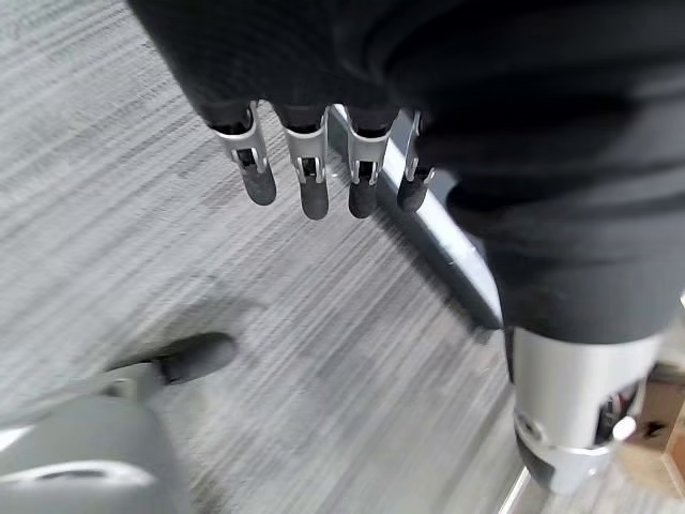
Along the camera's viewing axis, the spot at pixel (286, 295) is 0.56 m out.
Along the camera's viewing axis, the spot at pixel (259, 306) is 0.55 m out.
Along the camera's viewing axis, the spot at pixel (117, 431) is 0.20 m out.
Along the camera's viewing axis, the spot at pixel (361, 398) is 0.59 m out.
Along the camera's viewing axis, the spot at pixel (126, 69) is 0.49 m out.
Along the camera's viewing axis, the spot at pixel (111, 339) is 0.47 m out.
